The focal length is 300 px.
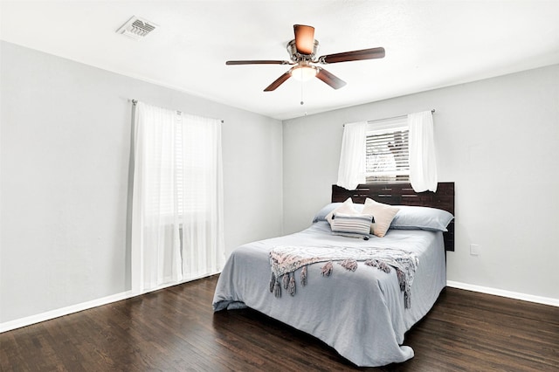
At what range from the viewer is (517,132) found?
330cm

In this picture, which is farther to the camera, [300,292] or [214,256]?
[214,256]

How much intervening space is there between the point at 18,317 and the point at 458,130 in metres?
5.02

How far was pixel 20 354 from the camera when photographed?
88.3 inches

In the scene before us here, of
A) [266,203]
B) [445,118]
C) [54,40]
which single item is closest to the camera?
[54,40]

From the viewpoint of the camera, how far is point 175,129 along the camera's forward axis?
12.5 feet

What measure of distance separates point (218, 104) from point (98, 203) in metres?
2.16

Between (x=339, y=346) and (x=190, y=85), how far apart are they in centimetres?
331

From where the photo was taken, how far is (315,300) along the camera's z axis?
2.32 metres

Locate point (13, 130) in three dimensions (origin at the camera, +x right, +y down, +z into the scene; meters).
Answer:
(-2.37, -0.49, 2.66)

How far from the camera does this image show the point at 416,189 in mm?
3893

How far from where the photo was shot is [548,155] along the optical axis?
3125 millimetres

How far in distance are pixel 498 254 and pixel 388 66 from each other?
8.09 ft

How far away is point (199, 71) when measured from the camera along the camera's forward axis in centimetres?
331

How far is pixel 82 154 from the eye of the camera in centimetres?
309

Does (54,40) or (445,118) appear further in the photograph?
(445,118)

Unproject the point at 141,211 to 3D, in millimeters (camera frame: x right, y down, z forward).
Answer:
(-1569, 294, 3395)

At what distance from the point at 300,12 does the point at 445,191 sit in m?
2.83

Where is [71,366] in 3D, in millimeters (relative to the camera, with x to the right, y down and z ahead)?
(-1461, 1265, 2088)

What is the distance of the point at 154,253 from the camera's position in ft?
11.6

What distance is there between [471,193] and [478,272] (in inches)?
37.2

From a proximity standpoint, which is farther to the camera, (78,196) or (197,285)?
(197,285)

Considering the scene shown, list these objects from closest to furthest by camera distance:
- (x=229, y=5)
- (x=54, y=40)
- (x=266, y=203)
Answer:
(x=229, y=5) < (x=54, y=40) < (x=266, y=203)
